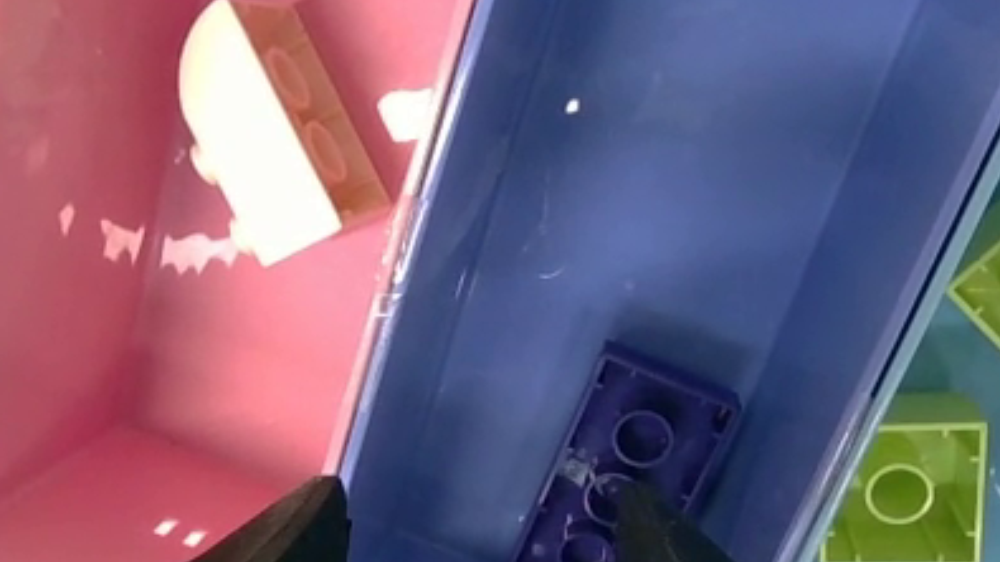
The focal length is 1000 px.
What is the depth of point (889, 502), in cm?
20.0
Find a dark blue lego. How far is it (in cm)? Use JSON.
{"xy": [659, 426], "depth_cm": 21.6}
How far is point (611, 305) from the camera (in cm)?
21.9
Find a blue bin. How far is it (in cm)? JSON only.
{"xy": [765, 8], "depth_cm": 19.7}
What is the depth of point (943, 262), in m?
0.140
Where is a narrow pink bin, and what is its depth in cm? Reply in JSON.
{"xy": [125, 388], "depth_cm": 24.1}
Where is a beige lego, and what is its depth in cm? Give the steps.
Location: (277, 140)
Endpoints: (205, 9), (321, 240)
Span in pixels = √((321 − 205)² + (240 − 9)²) = 258 px
Real span ≈ 4.7 cm
Distance = focal length × real span / span in pixels = 1000 × 4.7 / 258 = 18.2 cm
